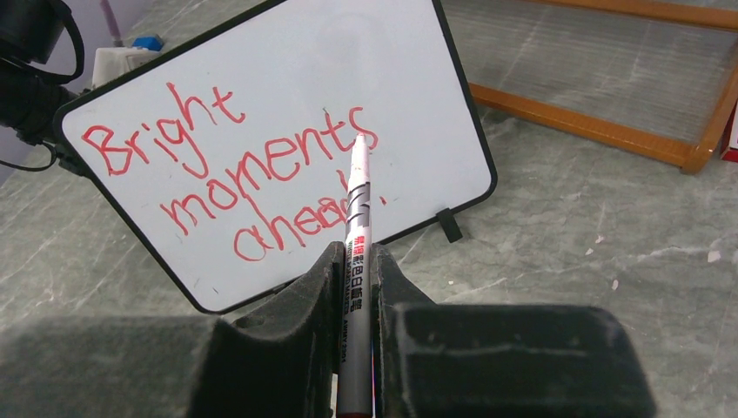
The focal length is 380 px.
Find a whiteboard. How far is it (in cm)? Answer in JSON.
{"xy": [211, 138], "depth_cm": 29.1}
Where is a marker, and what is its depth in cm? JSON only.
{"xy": [354, 331], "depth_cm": 11.3}
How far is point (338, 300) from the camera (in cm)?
12.0
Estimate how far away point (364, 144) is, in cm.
17.7
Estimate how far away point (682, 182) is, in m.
0.32
